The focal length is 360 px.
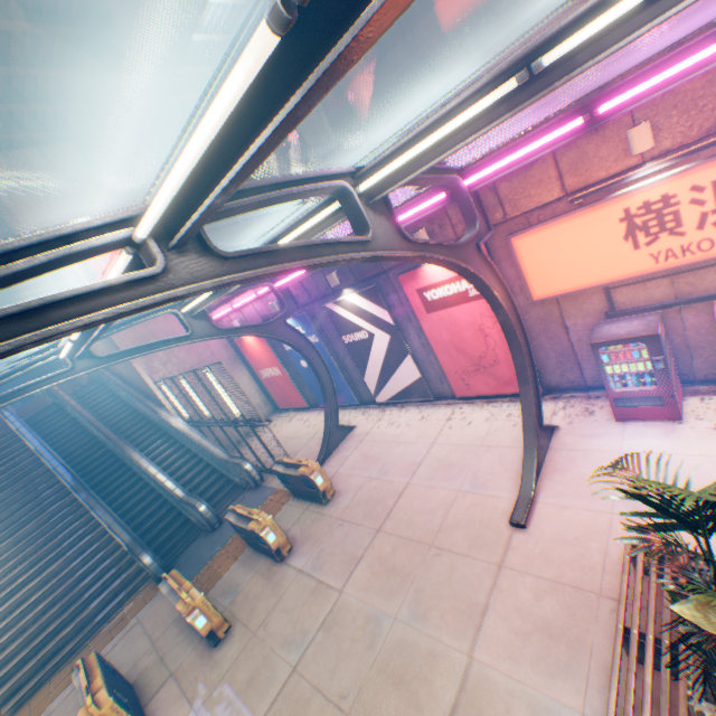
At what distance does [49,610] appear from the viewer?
1088 centimetres

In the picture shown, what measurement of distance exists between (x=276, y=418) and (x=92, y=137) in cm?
1427

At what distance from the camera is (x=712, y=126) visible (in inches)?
217

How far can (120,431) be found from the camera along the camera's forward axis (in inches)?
644

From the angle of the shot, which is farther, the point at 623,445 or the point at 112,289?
the point at 623,445

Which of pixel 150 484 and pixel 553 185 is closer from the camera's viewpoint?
pixel 553 185

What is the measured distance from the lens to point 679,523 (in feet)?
11.1

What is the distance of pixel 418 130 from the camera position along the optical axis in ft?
13.3

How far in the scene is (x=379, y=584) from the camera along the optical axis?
7.25 m

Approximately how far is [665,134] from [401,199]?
5087 millimetres

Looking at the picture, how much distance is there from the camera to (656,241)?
253 inches

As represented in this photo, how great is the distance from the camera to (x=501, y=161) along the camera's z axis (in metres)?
6.43

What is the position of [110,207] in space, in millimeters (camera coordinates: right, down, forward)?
(-10924, -6633, 15781)

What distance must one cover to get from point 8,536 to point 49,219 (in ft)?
38.9

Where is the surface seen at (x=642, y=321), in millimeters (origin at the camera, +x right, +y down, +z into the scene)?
(5598, -715, 7039)

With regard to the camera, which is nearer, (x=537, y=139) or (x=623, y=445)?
(x=537, y=139)

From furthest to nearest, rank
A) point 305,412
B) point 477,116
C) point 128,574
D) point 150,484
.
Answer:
point 305,412, point 150,484, point 128,574, point 477,116

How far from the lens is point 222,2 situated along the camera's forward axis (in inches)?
494

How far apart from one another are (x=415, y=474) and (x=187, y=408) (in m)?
12.0

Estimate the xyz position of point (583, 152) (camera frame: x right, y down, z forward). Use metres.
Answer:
(4.11, -3.74, 6.53)

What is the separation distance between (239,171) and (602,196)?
729cm

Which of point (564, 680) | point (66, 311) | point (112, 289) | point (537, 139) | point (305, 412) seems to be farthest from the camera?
point (305, 412)

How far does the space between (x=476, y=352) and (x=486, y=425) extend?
6.70ft
